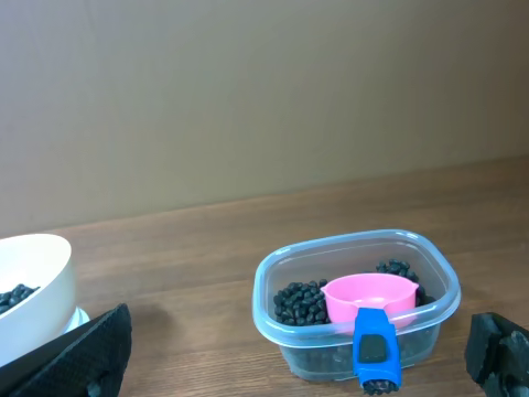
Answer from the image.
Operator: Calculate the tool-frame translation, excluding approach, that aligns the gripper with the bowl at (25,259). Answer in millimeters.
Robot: Go 290 mm left and 138 mm down.
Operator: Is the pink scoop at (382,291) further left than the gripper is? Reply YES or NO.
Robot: NO
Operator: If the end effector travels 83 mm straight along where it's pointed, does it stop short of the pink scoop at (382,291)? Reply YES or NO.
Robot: YES
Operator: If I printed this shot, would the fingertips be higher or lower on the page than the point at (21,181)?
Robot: In the shot, the fingertips appear lower than the point at (21,181).
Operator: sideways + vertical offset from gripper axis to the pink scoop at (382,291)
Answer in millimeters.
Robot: Go 66 mm right and 130 mm down.
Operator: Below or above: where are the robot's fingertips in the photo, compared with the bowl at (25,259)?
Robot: In the photo, the robot's fingertips are below the bowl at (25,259).
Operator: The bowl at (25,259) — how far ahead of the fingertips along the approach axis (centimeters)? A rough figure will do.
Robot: Close to 23 cm.
